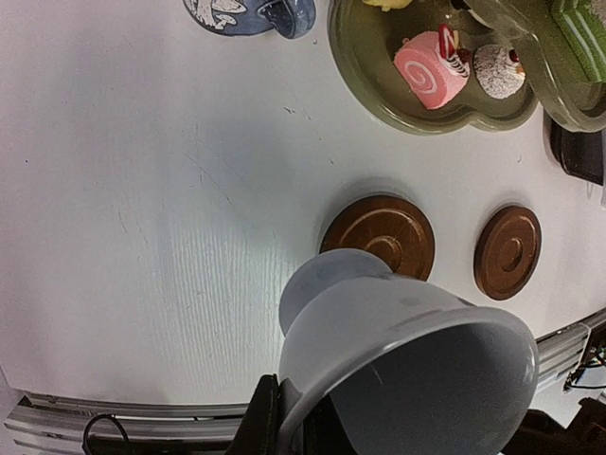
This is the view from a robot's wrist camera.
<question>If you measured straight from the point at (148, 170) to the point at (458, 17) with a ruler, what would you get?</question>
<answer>approx 31.3 cm</answer>
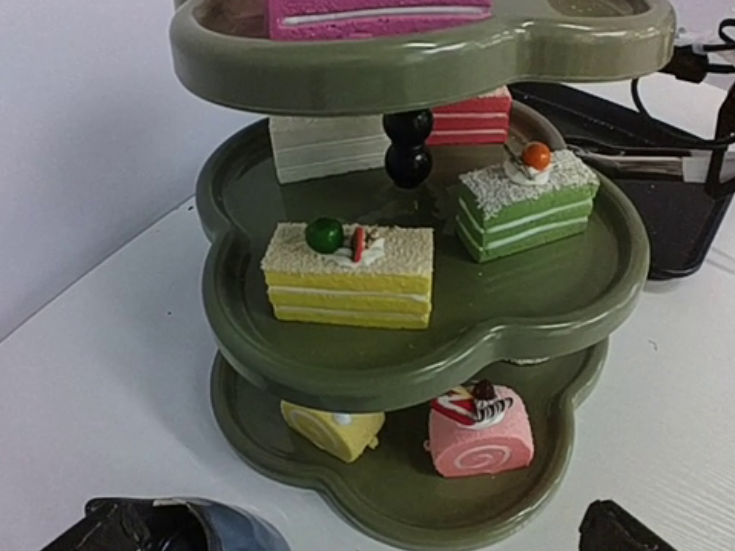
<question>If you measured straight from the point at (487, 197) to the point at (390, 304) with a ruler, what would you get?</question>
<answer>approx 6.4 cm</answer>
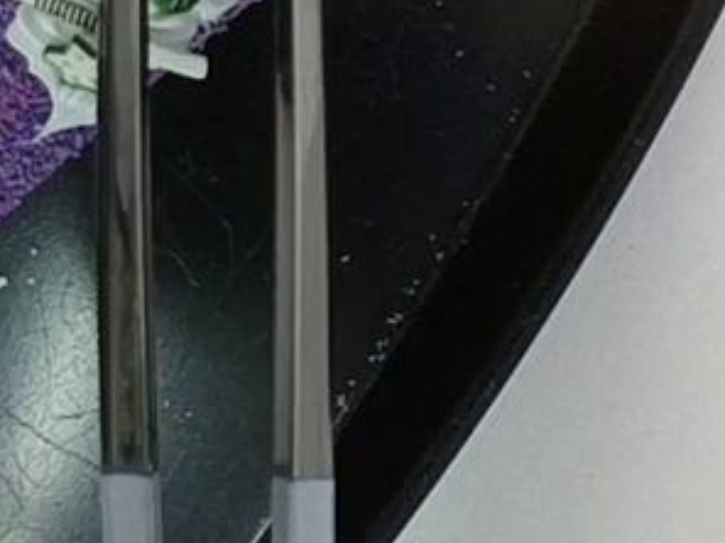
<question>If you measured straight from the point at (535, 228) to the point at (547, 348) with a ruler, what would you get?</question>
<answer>approx 3.8 cm</answer>
